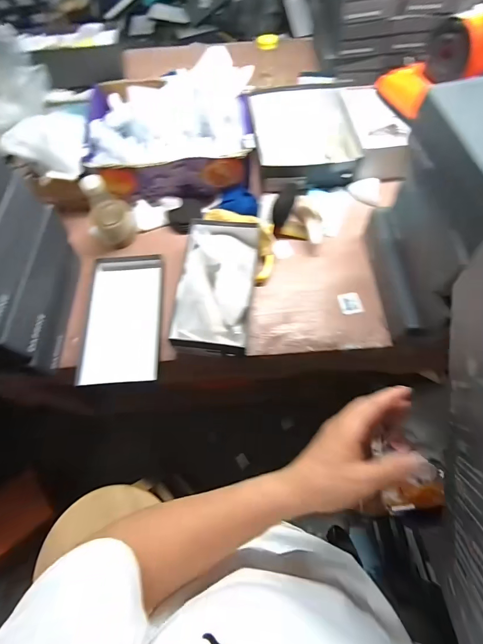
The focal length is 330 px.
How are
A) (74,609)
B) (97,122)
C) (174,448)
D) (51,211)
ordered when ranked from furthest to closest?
(174,448) → (97,122) → (51,211) → (74,609)

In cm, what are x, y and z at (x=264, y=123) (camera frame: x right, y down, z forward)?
(6.4, -55.3, 89.2)

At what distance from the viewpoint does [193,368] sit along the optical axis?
950 millimetres

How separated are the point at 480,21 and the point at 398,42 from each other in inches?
14.43

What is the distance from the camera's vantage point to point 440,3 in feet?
2.706

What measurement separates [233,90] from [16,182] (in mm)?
563

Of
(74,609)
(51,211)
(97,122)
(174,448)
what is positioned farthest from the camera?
(174,448)

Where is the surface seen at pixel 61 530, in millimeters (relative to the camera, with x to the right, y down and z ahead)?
(-354, 407, 675)

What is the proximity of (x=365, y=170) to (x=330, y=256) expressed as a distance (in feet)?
0.766

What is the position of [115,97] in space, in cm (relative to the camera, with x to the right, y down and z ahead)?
(-34.7, -62.1, 87.4)

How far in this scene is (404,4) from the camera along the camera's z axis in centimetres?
83.9

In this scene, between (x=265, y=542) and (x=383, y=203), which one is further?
(x=383, y=203)

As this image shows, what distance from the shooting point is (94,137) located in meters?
0.781

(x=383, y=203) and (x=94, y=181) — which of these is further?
(x=383, y=203)

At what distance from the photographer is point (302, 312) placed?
748mm

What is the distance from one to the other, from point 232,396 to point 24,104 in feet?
3.145

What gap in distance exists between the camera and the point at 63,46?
2.890ft

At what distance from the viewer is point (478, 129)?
43.3cm

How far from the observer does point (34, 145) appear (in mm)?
740

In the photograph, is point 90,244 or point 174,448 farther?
point 174,448

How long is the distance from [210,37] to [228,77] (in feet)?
5.492

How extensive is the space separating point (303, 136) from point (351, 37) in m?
0.342

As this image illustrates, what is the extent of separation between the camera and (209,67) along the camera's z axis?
0.812 metres
